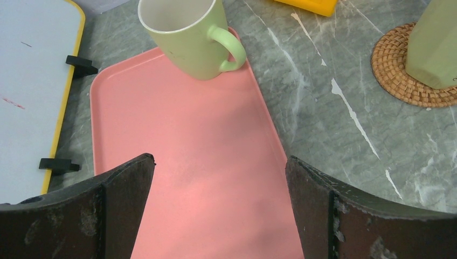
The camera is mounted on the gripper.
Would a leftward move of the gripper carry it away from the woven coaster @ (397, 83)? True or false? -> true
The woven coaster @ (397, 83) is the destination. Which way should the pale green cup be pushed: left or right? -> right
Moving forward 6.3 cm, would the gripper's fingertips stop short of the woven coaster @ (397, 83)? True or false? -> true
